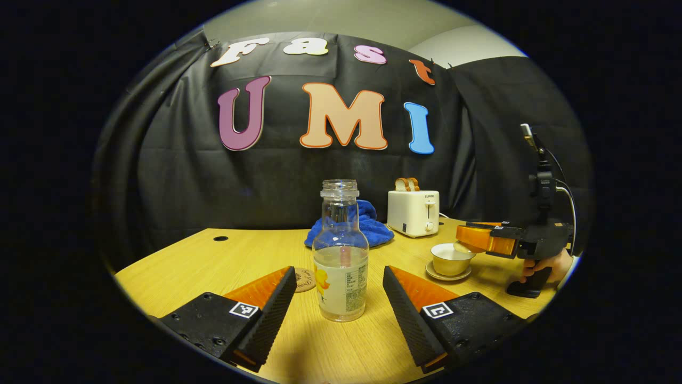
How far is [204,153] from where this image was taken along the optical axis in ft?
1.59

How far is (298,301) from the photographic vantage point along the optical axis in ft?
0.62

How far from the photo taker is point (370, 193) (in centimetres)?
64.4

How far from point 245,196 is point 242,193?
17 mm

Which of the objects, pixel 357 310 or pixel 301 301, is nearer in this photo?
pixel 357 310

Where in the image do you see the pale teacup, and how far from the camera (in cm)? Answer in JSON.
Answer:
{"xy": [451, 260], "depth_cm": 21.0}

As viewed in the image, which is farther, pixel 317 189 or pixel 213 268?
pixel 317 189

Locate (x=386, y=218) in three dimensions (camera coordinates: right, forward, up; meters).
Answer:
(0.179, 0.663, -0.101)

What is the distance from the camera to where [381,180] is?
648 millimetres

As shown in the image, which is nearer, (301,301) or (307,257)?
(301,301)

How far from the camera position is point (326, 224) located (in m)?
0.17

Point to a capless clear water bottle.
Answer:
(341,250)

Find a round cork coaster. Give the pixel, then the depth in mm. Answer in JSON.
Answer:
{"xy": [304, 279], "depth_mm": 255}

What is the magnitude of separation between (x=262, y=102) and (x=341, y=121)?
0.33 metres

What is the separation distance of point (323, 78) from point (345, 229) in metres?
0.72

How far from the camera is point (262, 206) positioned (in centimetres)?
56.5

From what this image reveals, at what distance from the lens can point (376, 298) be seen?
20.1 cm

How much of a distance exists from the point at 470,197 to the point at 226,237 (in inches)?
40.17

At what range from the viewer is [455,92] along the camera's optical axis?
2.181 feet

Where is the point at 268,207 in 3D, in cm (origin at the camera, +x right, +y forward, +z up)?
(-26.2, 57.0, -4.4)
